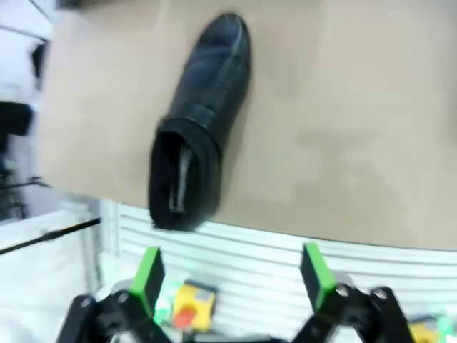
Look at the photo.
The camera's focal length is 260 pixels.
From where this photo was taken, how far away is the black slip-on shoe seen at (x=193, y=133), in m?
About 0.238 m.

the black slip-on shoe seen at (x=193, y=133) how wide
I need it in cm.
It measures about 6.9 cm.

